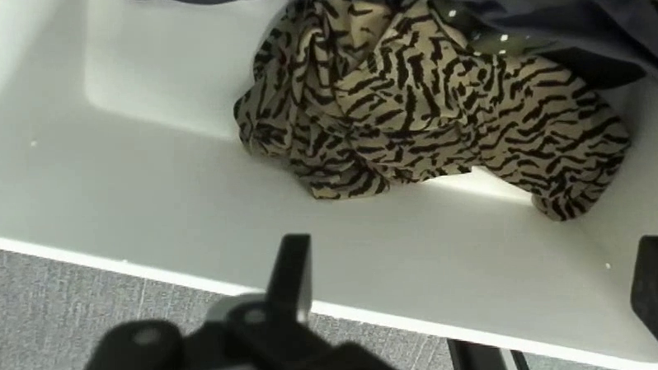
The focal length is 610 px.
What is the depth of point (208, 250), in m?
0.320
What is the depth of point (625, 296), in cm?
34.4
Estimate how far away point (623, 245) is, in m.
0.359
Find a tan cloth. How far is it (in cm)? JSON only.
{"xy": [425, 108], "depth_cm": 33.9}
